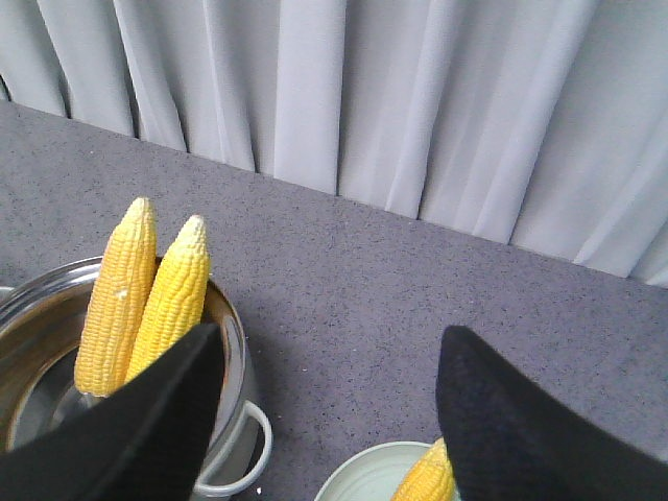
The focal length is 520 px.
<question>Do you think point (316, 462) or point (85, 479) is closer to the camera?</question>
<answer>point (85, 479)</answer>
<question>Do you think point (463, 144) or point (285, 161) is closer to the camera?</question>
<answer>point (463, 144)</answer>
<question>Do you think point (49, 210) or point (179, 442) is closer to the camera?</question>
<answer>point (179, 442)</answer>
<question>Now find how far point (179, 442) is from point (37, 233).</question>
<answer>27.5 inches</answer>
